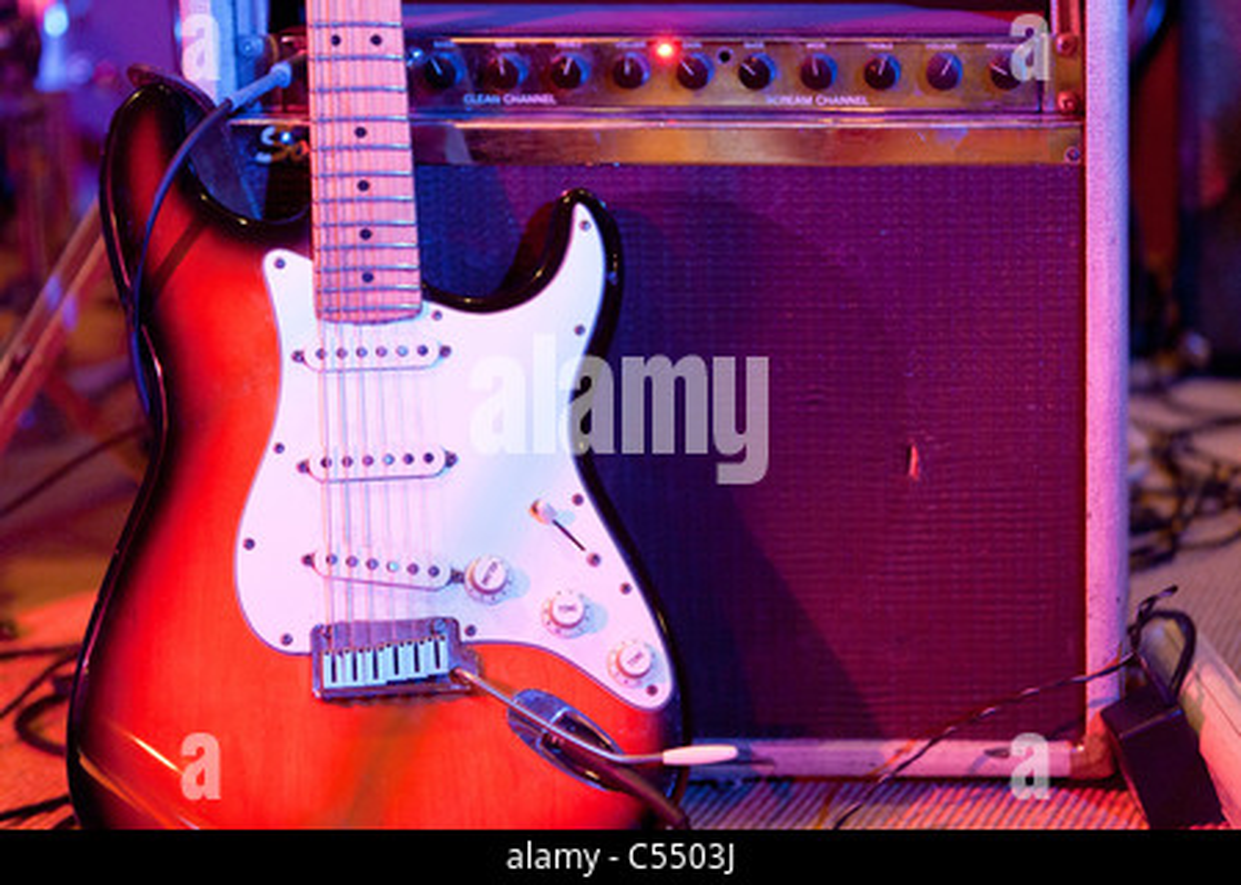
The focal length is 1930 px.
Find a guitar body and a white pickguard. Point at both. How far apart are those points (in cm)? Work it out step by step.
Guitar body: at (352, 543), depth ≈ 102.1 cm
White pickguard: at (435, 482), depth ≈ 102.7 cm
Gap in the image plane ≈ 5.4 cm
Depth gap = 102.7 - 102.1 = 0.6 cm
Distance = sqrt(gap in the image plane^2 + depth gap^2) = sqrt(5.4^2 + 0.6^2) = 5.4 cm
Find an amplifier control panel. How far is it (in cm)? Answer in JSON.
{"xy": [733, 73], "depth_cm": 109.9}
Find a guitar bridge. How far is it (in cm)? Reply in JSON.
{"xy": [388, 659], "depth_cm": 100.4}
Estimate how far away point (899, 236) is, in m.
1.12
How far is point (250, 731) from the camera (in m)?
1.00
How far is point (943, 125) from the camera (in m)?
1.10
